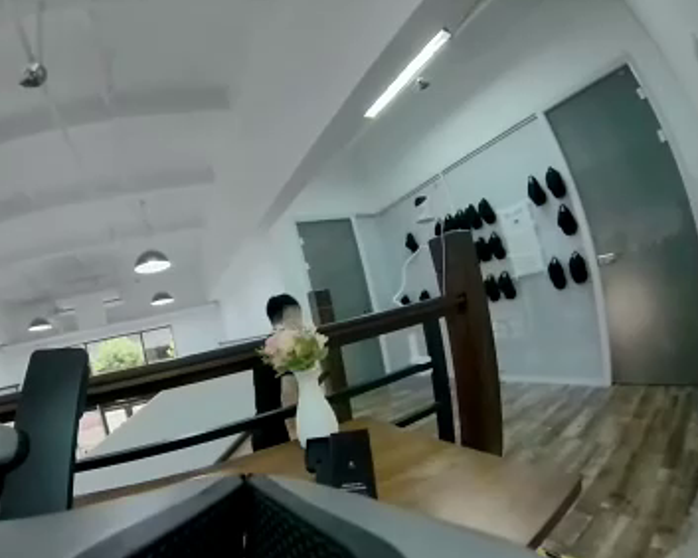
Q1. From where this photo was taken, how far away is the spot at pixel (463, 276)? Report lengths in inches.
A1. The spot at pixel (463, 276) lies at roughly 53.9 inches from the camera.

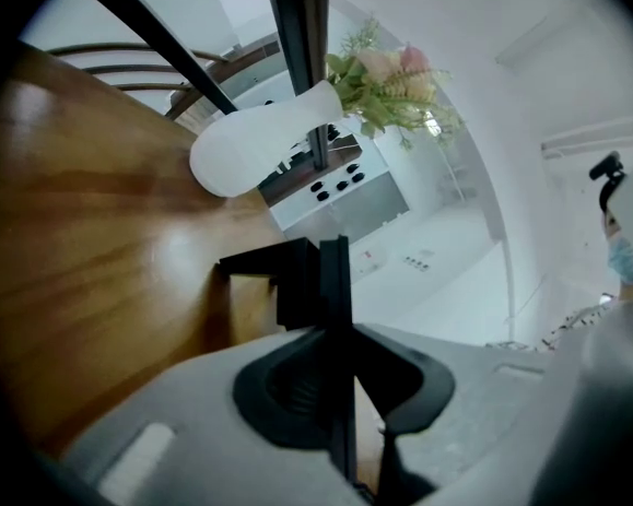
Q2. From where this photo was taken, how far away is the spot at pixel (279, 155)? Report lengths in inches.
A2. The spot at pixel (279, 155) lies at roughly 8.1 inches from the camera.

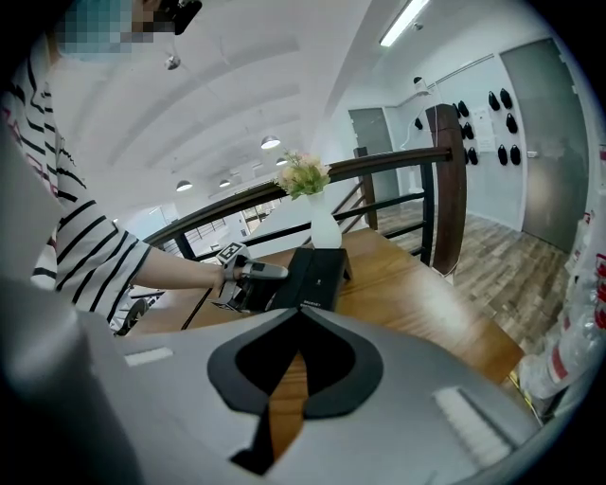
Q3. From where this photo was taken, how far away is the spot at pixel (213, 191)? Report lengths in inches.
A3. The spot at pixel (213, 191) lies at roughly 219.0 inches from the camera.

